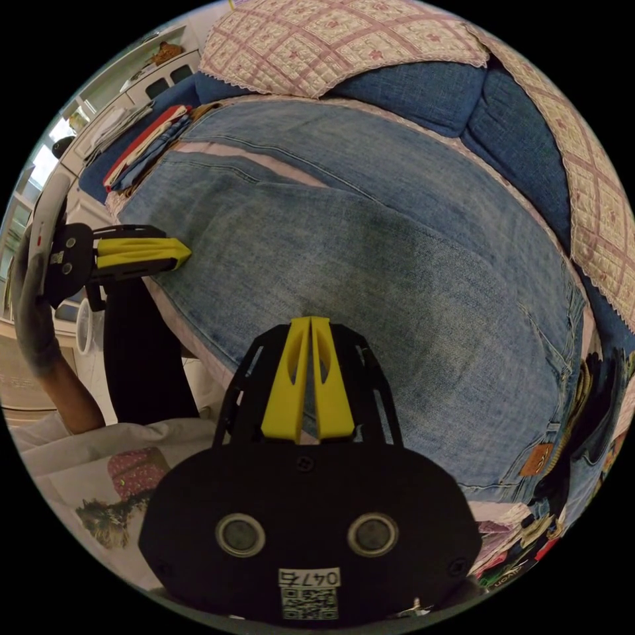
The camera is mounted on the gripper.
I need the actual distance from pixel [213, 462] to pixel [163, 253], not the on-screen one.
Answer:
0.204 m
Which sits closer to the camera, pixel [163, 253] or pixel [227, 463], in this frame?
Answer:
Pixel [227, 463]
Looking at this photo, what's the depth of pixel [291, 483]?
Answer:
0.040 m
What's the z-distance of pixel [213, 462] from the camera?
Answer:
0.041 m
